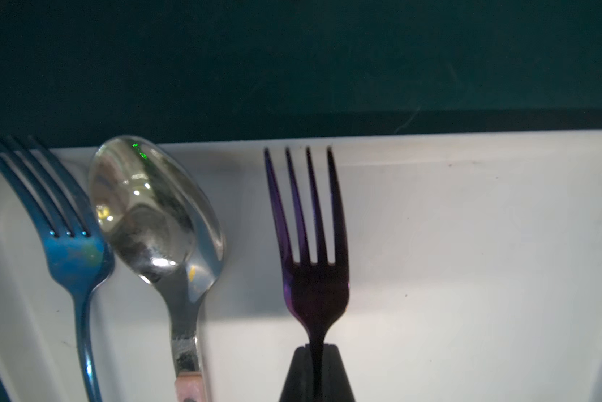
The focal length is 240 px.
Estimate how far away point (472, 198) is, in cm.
11.2
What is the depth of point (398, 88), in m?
0.099
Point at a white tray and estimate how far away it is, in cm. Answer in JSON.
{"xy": [510, 233], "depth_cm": 11.9}
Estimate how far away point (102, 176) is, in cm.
7.8
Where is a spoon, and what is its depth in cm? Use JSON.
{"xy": [156, 217], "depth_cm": 8.4}
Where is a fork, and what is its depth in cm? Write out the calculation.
Location: (315, 282)
Opposite edges: (283, 281), (348, 271)
Apparent size = sqrt((348 - 283)^2 + (281 - 271)^2) = 66 px
Real size: about 2.5 cm
Depth = focal length * real size / apparent size = 240 * 2.5 / 66 = 9.1 cm
